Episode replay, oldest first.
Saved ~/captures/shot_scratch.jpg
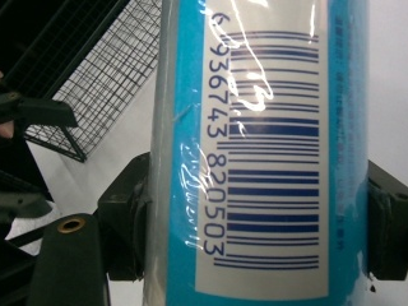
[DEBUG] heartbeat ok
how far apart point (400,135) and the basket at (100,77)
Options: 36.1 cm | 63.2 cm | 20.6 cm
36.1 cm
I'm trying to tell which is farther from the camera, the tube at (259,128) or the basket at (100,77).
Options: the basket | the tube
the basket
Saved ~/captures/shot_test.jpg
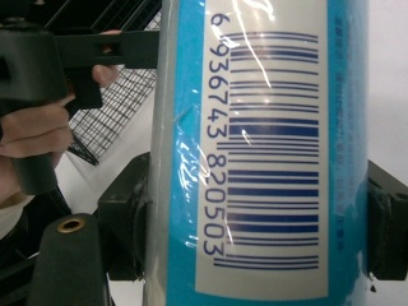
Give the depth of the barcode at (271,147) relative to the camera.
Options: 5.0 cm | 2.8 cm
5.0 cm
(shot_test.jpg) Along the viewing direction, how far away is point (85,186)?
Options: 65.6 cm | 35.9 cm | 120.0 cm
35.9 cm
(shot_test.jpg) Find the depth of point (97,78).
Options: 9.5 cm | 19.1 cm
19.1 cm
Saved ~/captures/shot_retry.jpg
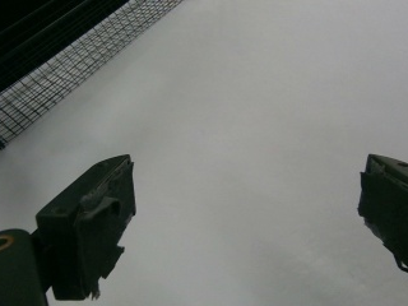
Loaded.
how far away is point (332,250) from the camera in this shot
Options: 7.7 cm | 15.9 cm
15.9 cm
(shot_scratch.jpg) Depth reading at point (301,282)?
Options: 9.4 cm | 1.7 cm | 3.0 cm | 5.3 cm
5.3 cm
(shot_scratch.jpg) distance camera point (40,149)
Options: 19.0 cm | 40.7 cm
40.7 cm
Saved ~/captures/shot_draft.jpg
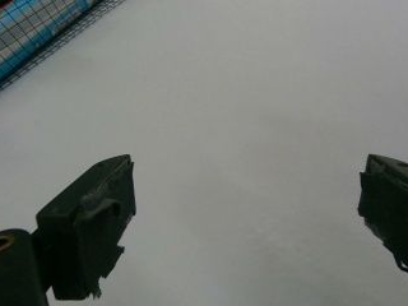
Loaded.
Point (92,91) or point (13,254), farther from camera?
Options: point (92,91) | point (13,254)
point (92,91)
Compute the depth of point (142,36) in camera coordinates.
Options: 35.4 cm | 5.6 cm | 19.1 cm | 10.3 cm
35.4 cm
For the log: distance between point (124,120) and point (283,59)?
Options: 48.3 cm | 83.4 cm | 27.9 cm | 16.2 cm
16.2 cm
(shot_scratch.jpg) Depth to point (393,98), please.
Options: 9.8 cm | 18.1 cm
18.1 cm
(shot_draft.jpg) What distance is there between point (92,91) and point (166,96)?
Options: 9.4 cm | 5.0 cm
9.4 cm
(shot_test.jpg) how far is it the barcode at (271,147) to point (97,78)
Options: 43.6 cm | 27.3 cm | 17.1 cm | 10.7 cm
17.1 cm
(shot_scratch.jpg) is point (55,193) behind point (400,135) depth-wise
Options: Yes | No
Yes
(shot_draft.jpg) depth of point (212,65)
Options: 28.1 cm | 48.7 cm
28.1 cm
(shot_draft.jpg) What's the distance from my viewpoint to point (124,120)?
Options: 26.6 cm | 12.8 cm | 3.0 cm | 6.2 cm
26.6 cm
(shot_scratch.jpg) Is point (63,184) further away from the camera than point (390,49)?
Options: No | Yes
Yes
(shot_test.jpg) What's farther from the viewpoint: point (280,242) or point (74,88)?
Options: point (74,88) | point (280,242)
point (74,88)
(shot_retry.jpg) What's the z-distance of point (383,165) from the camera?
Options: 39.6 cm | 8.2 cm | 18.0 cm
8.2 cm
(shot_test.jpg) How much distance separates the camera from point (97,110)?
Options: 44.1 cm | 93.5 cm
44.1 cm
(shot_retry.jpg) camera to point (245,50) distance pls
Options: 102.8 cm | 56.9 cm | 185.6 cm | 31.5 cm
31.5 cm
